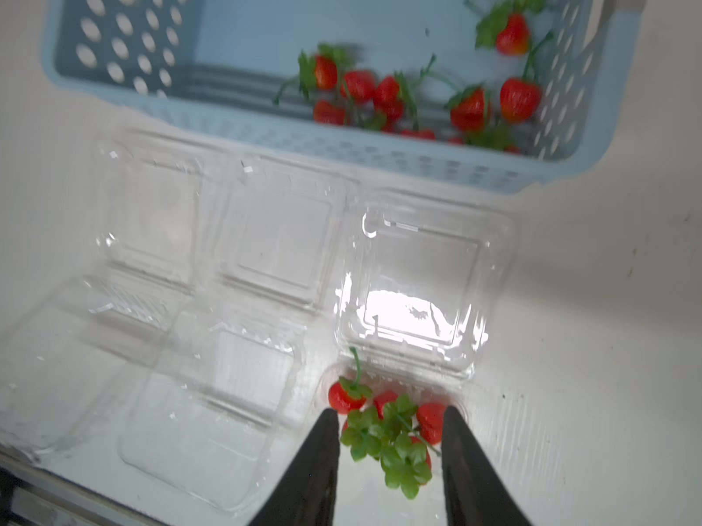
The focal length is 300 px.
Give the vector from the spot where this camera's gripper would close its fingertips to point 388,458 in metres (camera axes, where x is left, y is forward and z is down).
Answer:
(-0.015, 0.094, 0.068)

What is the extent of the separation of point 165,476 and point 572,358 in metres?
0.33

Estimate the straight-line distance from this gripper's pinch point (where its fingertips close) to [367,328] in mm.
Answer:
125

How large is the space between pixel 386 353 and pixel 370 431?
4.9 centimetres

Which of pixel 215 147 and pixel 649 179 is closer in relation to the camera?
pixel 649 179

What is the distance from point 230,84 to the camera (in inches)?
9.82

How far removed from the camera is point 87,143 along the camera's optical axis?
0.29 m

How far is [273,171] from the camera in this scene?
0.24 metres

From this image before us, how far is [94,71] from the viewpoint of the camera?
20.3 cm

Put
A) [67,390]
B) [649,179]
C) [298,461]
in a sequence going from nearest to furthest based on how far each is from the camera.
[298,461] → [649,179] → [67,390]

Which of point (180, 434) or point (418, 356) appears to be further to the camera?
point (180, 434)

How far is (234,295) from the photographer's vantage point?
0.814 feet

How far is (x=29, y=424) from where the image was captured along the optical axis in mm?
301

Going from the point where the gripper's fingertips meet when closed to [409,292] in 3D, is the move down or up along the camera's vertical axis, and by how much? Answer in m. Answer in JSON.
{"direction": "up", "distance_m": 0.030}

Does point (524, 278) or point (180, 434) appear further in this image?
point (180, 434)

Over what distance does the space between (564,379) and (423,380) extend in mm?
94

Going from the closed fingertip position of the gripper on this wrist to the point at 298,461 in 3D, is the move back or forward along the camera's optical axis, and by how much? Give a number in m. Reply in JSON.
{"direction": "back", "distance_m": 0.021}

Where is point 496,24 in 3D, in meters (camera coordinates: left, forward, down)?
(-0.095, 0.182, -0.145)

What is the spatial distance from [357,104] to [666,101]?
0.21 m

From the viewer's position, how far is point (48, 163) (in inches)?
11.79

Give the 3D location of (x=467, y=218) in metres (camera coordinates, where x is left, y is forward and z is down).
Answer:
(-0.084, 0.202, -0.030)

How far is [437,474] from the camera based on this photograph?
0.20m

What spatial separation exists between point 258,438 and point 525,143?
0.925 feet

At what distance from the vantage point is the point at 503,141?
0.612 ft

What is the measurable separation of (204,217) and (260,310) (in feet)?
0.28

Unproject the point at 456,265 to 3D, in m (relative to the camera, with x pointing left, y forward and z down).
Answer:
(-0.077, 0.204, 0.002)

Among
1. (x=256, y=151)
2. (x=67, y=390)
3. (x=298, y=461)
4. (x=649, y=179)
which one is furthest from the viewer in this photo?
(x=67, y=390)
